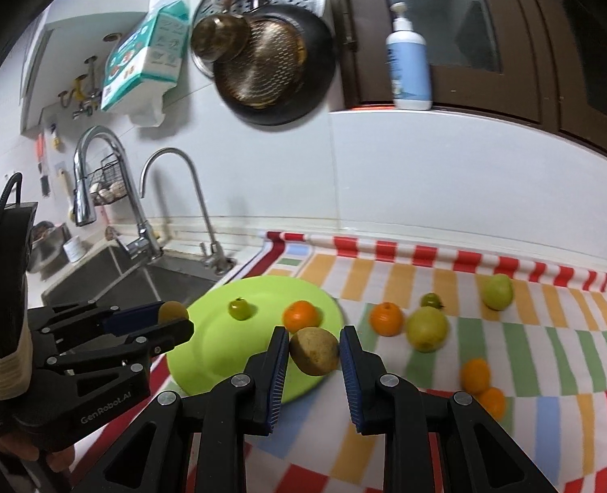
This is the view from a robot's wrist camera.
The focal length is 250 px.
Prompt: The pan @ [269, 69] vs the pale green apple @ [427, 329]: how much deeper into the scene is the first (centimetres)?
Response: 8.2 cm more distance.

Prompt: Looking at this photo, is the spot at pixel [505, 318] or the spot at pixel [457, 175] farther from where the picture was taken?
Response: That would be the spot at pixel [457, 175].

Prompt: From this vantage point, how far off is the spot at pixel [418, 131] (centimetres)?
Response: It's about 30.7 cm away.

